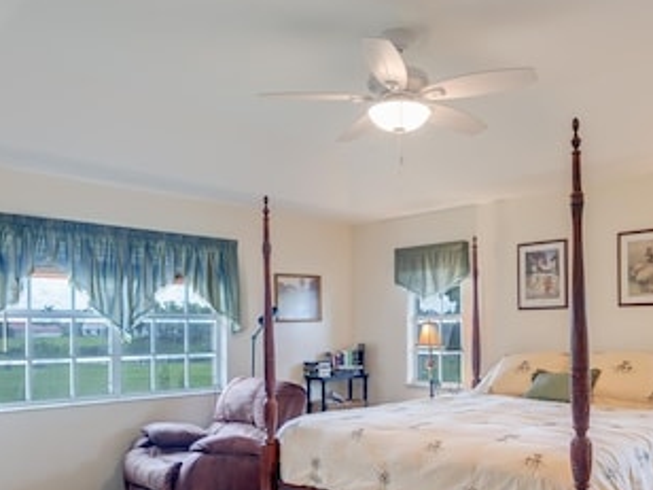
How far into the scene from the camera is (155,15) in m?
2.97

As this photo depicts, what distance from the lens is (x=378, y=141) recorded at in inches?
186

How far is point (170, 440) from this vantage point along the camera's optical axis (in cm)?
450

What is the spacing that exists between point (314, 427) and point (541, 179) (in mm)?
2565

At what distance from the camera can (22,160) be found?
4.30 metres

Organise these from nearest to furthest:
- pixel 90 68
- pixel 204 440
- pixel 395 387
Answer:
pixel 90 68 < pixel 204 440 < pixel 395 387

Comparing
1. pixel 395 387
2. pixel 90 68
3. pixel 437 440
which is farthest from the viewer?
pixel 395 387

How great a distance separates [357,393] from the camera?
6.13 m

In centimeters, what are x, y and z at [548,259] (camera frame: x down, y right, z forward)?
(13, 179, 494)

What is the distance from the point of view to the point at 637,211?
443 centimetres

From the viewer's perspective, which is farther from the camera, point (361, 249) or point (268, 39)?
point (361, 249)

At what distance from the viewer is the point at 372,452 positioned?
3.03m

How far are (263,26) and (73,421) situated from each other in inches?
122

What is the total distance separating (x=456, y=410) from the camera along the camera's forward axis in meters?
3.73

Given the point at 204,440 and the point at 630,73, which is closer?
the point at 630,73

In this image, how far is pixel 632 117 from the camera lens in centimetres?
366

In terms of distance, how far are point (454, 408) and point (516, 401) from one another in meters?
0.52

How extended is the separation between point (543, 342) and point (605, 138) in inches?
68.2

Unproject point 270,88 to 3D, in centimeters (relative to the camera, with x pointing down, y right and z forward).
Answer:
(-84, -29, 364)

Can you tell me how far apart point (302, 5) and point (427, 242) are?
334cm

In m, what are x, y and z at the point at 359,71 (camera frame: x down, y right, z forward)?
(-0.87, 0.19, 3.36)

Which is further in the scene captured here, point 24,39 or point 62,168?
point 62,168

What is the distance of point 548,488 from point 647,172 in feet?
9.45
